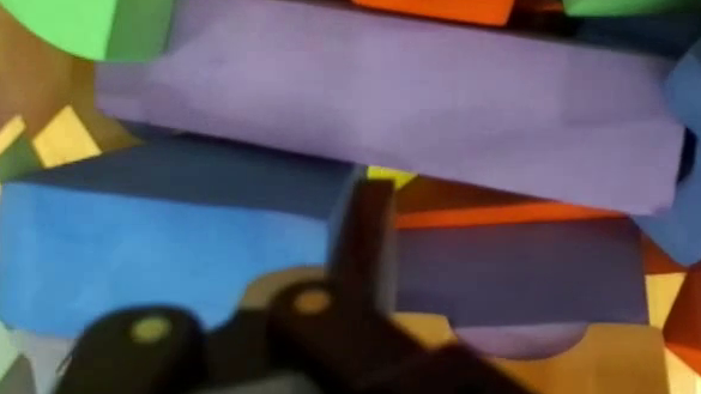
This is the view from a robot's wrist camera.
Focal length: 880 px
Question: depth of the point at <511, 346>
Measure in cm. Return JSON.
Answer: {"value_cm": 24.5}

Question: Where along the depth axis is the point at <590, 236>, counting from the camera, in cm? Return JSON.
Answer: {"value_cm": 25.5}

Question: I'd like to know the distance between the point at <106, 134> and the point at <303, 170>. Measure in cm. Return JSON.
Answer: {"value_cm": 6.4}

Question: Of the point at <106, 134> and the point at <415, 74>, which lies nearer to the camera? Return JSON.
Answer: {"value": "point at <415, 74>"}

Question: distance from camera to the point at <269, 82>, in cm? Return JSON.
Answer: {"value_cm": 22.7}

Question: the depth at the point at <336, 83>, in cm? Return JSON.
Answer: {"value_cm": 22.2}

